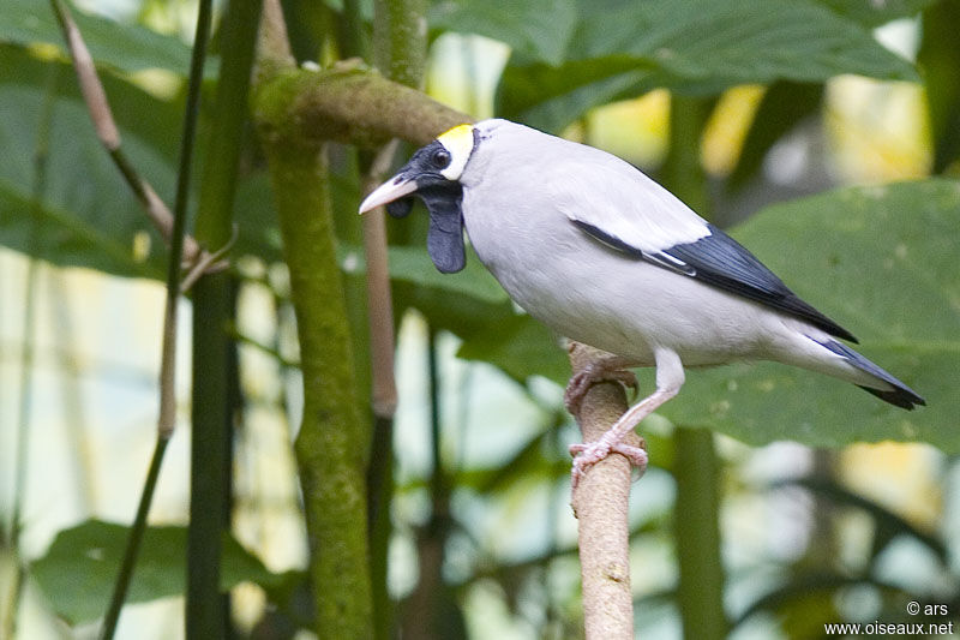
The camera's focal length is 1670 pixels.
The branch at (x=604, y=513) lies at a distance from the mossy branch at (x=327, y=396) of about 14 centimeters.
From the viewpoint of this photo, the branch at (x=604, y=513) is 53 centimeters away.
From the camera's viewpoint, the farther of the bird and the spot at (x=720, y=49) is the spot at (x=720, y=49).
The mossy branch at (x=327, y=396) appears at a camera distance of 63 centimeters.
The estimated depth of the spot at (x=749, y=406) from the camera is 70 centimeters.
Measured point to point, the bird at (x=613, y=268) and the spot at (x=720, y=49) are 20 centimeters apart.
